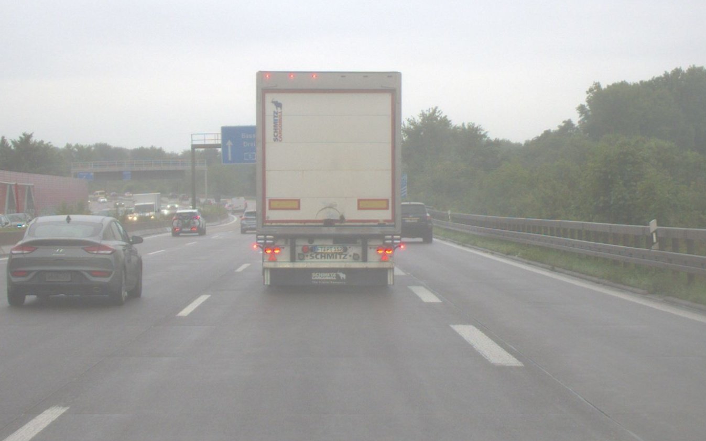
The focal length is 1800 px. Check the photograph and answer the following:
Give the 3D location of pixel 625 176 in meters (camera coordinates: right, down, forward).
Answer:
(10.10, -1.64, 66.51)

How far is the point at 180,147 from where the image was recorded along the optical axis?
30904 millimetres

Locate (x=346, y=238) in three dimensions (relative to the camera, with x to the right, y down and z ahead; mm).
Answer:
(-119, 305, 31114)

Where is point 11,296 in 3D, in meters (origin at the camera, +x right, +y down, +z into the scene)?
(-4.98, 1.10, 26.12)

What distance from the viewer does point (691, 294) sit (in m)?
29.5

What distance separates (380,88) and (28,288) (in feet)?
26.3

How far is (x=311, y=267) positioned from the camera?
31.1 m

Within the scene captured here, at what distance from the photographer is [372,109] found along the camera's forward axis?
31122 millimetres

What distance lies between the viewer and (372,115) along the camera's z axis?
31.1 m

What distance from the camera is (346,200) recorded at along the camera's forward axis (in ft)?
102

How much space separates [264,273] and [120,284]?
5426 mm

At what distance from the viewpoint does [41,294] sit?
25807 mm

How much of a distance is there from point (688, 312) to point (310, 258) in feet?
23.4

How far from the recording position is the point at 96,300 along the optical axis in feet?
86.2

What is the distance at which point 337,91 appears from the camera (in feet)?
102

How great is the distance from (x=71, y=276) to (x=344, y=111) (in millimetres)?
7156
